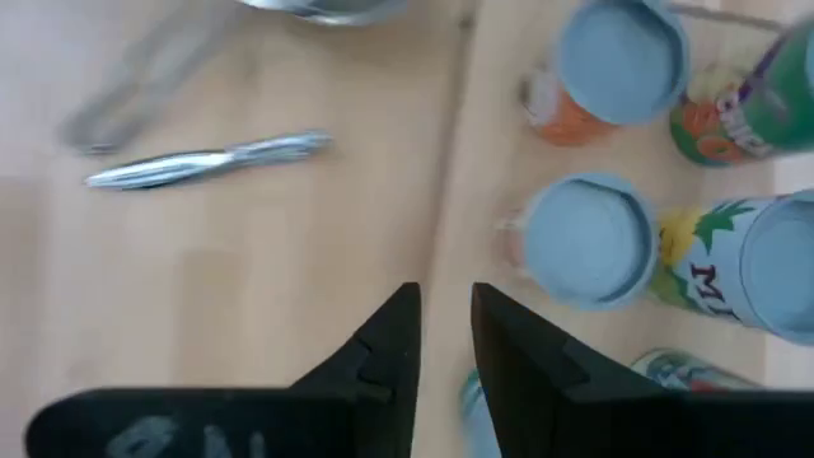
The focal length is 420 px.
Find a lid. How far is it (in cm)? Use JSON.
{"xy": [589, 235], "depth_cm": 19.2}
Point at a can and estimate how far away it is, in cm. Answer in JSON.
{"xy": [744, 126], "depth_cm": 19.9}
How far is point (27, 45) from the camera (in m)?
0.277
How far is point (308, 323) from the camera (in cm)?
28.4
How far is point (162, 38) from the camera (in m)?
0.279
